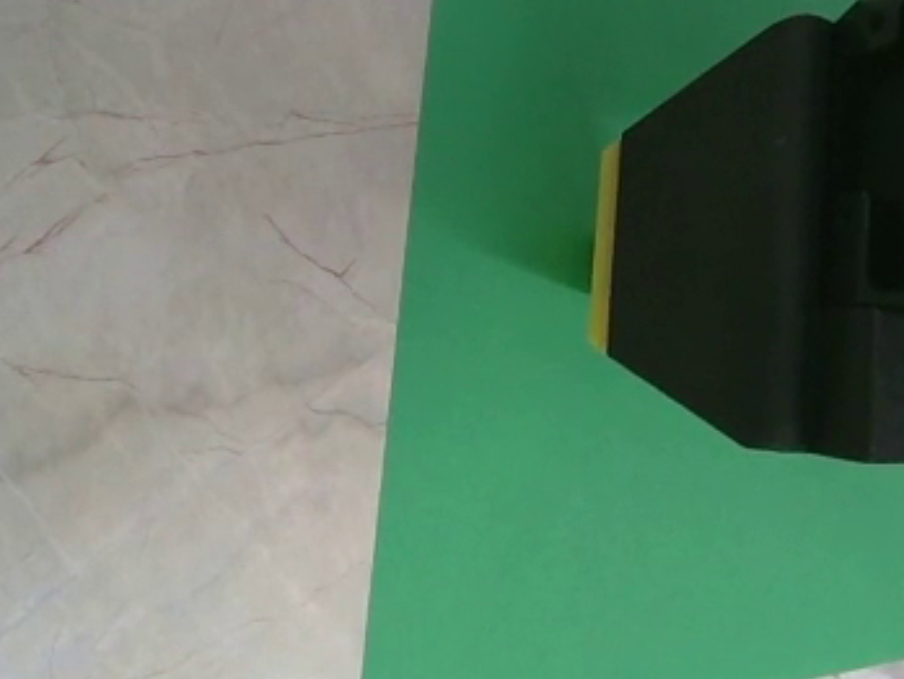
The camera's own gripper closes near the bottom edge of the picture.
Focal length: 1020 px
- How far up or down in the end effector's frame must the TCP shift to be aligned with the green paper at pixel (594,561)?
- down by 6.7 centimeters
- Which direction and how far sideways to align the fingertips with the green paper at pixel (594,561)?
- right by 2.9 centimeters
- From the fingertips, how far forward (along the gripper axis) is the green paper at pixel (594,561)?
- 9.0 centimeters
